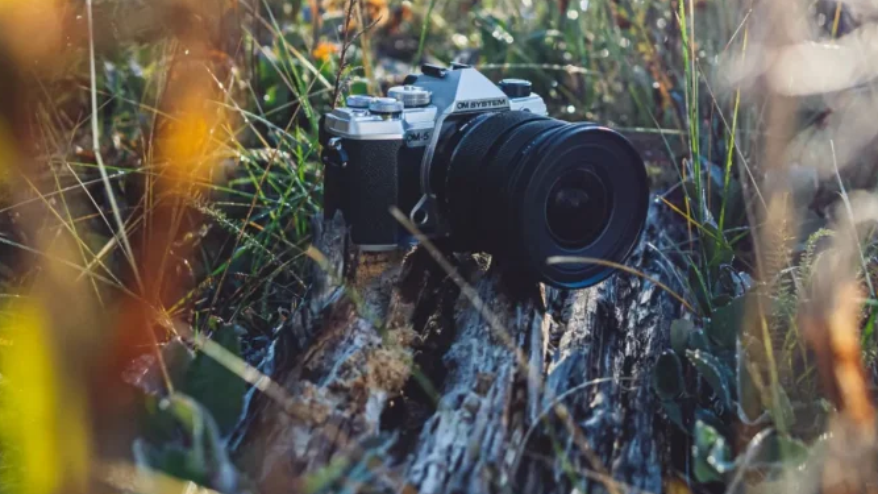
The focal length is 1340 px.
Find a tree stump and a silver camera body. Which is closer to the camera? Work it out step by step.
Tree stump: pixel (464, 390), depth ≈ 52.6 cm
Silver camera body: pixel (406, 146), depth ≈ 60.1 cm
Compare the depths: 52.6 < 60.1
Closer to the camera: tree stump
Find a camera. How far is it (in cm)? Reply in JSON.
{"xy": [485, 175], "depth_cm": 57.2}
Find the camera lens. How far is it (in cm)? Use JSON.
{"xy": [541, 195], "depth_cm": 56.4}
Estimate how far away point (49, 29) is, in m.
0.724
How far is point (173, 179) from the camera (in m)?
0.666
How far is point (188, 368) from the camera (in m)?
0.498
